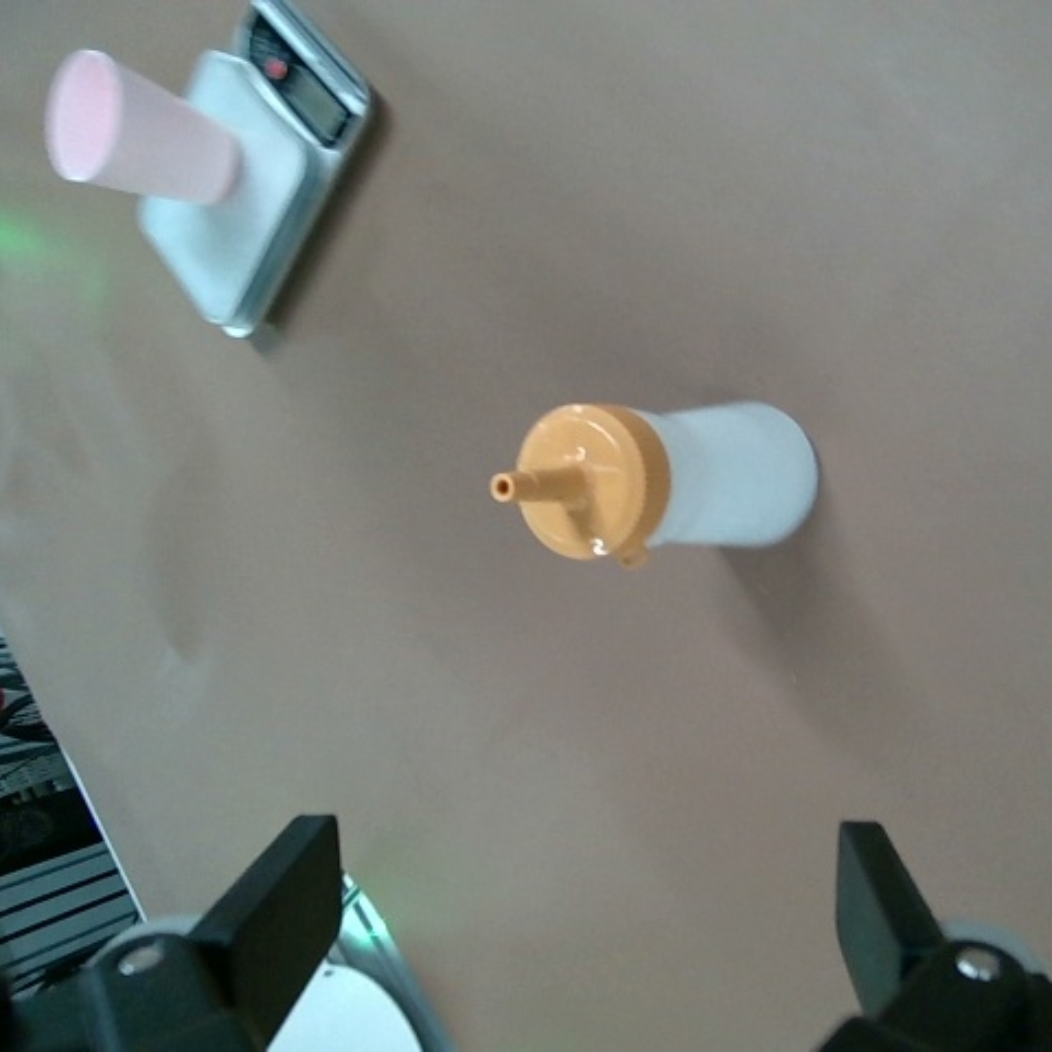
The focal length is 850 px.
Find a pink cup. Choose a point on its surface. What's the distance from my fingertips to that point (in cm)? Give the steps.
Where the fingertips would meet: pixel (596, 838), depth ≈ 16.4 cm
Pink cup: pixel (123, 132), depth ≈ 50.0 cm
Ahead = object depth - fingertip depth = 50.0 - 16.4 = 33.6 cm
Right of the fingertips ≈ -30.4 cm
Down from the fingertips ≈ -29.6 cm
Distance = √(ahead² + right² + down²) = √(33.6² + (-30.4)² + (-29.6)²) = 54.1 cm
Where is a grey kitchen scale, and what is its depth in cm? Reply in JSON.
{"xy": [292, 99], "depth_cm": 56.3}
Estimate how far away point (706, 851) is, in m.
0.45
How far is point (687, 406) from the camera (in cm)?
44.6
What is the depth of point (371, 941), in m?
0.59
